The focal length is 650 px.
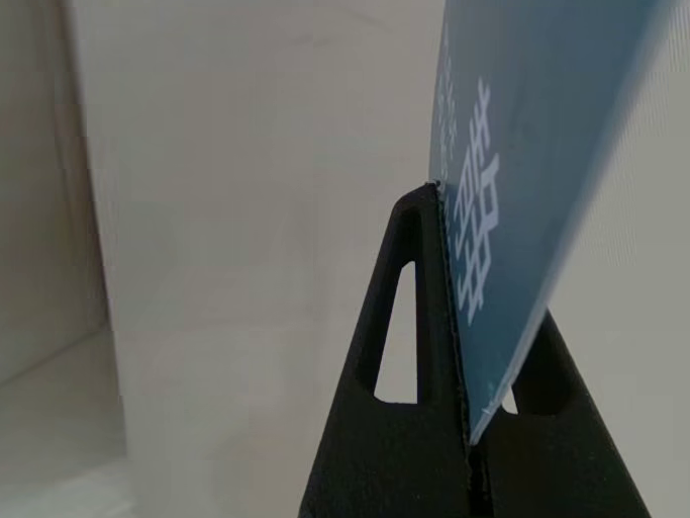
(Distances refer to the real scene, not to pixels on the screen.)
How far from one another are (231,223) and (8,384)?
2.615 feet

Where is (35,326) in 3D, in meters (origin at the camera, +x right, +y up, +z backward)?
(-0.472, -0.102, -1.020)

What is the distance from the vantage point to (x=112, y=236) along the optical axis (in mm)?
504

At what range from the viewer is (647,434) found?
1.023 ft

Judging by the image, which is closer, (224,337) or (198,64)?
(198,64)

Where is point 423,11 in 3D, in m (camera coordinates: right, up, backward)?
(0.032, 0.099, -0.256)

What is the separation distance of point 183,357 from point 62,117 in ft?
1.42

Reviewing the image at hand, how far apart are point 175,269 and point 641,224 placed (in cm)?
33.2

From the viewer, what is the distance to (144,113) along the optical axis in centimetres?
39.8

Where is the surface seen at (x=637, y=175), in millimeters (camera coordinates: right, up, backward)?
(110, 31, -236)

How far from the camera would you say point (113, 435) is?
3.258ft

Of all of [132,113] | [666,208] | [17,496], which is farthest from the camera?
[17,496]

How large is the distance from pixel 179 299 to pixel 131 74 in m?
0.18

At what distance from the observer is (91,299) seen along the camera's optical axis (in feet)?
3.52

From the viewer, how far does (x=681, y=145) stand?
220 millimetres

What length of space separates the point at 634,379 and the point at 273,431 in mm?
325

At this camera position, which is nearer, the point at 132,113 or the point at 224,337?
the point at 132,113

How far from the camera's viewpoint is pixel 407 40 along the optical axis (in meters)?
0.27

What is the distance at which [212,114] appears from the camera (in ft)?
1.19

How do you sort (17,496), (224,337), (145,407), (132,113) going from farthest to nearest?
1. (17,496)
2. (145,407)
3. (224,337)
4. (132,113)

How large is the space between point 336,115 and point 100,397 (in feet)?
2.84

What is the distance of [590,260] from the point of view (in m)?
0.27

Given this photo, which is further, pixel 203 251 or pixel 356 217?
pixel 203 251
